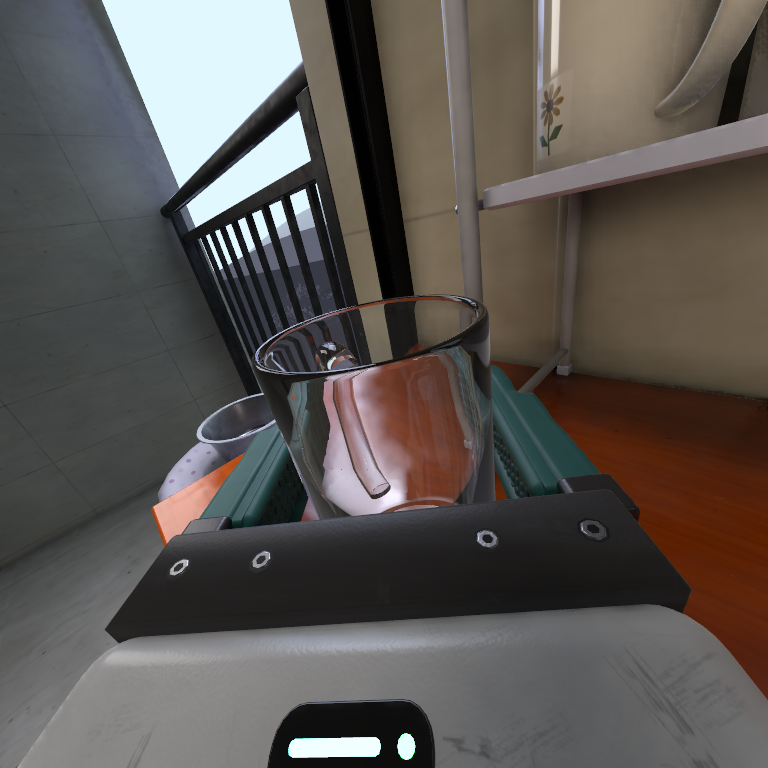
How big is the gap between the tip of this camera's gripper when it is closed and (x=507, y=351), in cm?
32.3

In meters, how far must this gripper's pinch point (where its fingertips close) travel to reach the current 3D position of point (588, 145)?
0.169

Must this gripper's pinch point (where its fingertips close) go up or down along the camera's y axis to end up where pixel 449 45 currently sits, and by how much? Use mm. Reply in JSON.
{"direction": "up", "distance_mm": 171}

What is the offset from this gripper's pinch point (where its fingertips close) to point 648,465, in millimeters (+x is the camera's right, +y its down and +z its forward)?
(189, 49, 76)

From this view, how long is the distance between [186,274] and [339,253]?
129.8cm

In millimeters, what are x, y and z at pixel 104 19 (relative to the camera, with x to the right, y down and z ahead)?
(-1114, -1452, 1239)

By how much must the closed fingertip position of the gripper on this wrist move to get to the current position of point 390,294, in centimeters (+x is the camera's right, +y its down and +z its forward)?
(0.5, -15.7, 35.6)

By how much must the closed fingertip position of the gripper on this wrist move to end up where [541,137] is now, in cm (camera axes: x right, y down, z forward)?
(8.7, -15.6, 3.0)

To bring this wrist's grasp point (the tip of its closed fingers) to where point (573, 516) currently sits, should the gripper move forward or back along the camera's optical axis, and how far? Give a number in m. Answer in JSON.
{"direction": "back", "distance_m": 0.097}

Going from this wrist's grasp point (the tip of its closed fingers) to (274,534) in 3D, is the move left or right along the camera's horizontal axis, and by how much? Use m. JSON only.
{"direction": "left", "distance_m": 0.029}

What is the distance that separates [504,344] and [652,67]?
30.1cm

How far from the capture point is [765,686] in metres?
0.124

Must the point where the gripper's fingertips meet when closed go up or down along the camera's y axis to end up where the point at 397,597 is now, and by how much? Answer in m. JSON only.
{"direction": "down", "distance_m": 0.024}

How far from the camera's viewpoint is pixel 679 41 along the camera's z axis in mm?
135

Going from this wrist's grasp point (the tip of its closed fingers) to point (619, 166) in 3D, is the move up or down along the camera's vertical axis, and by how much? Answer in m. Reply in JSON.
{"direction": "up", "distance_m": 0.099}

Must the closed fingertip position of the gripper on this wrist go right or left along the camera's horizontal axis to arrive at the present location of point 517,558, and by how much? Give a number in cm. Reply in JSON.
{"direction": "right", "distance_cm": 1.7}

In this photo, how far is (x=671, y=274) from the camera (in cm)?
27.8

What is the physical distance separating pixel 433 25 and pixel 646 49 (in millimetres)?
296

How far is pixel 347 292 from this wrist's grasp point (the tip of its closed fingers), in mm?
639

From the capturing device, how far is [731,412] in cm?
26.0
